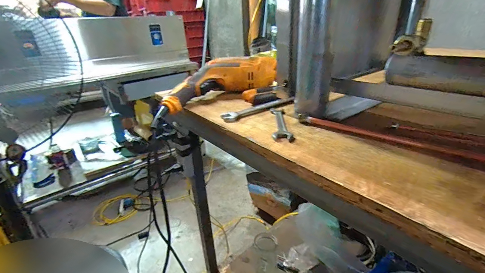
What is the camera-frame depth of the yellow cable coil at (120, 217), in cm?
141.9
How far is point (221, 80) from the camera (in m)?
0.441
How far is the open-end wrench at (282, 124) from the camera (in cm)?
36.7
